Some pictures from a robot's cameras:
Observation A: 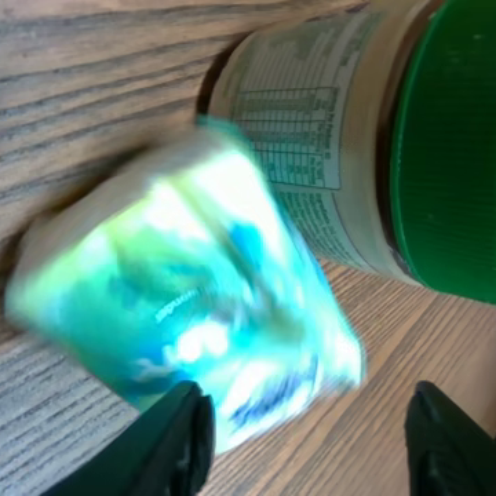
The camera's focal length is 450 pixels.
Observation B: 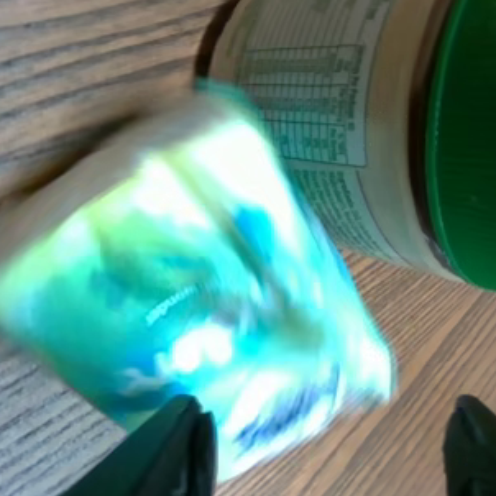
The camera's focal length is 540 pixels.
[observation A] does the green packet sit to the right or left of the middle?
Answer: left
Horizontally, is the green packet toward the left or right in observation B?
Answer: left
